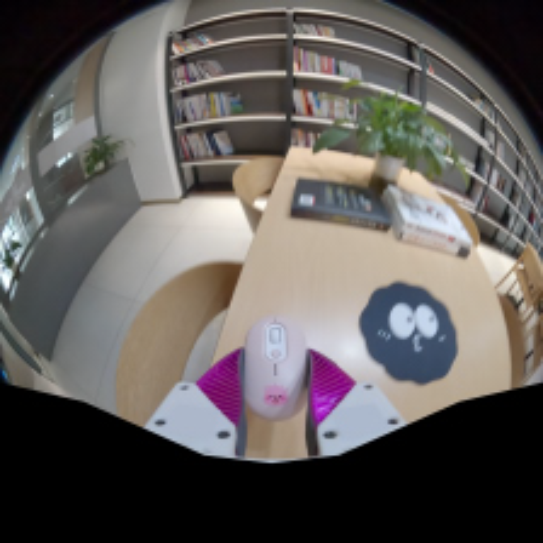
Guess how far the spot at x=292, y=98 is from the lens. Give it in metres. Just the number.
1.24
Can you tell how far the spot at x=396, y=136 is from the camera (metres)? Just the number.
0.38
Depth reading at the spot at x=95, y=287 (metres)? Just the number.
1.34
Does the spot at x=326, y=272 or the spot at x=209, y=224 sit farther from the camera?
spot at x=209, y=224
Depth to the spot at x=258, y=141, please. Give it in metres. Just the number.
1.83
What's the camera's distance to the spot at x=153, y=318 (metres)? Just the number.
0.36
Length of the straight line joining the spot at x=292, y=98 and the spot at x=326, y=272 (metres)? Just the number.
1.61
